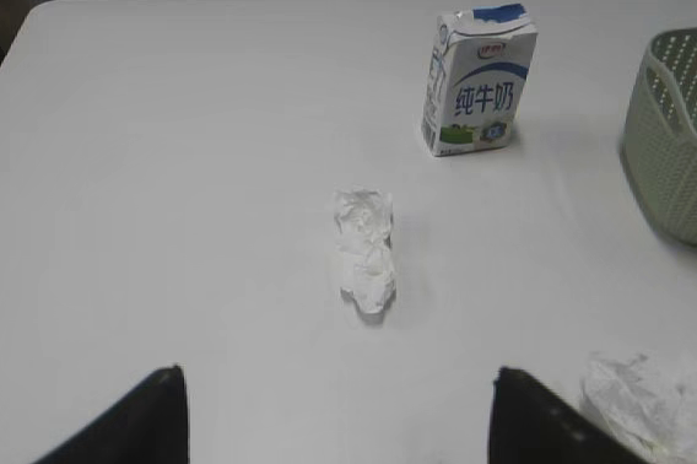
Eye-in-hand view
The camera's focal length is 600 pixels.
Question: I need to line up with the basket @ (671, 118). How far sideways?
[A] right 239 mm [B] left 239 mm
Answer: [A]

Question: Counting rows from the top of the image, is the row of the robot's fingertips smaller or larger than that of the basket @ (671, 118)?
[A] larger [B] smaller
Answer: [A]

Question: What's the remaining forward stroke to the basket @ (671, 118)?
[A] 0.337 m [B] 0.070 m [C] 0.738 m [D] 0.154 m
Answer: [A]

